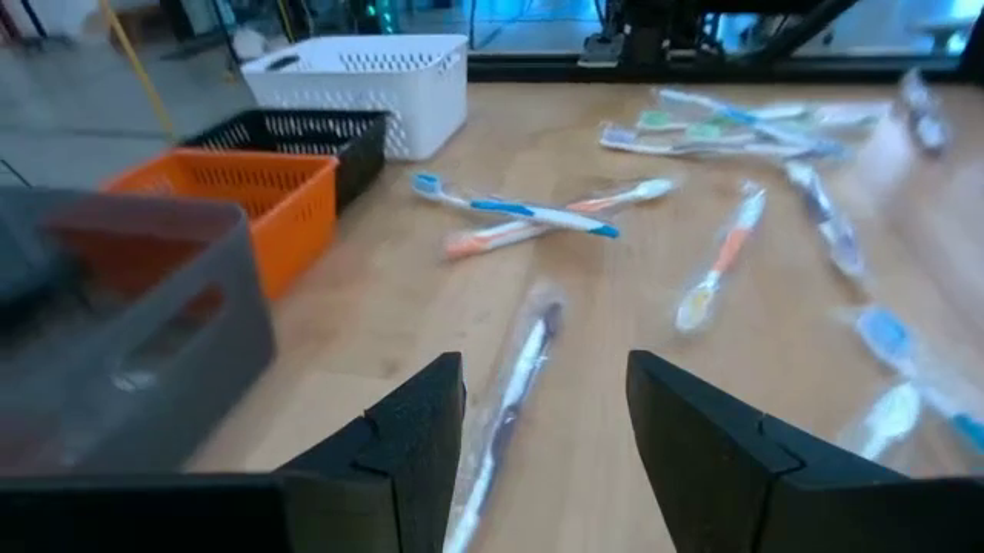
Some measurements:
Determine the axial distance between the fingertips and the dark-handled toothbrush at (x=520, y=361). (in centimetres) 13.1 cm.
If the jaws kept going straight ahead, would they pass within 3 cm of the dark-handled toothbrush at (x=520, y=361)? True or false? False.
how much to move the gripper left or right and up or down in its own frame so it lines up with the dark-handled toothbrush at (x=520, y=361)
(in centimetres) Right: 0.2 cm / down: 7.2 cm.
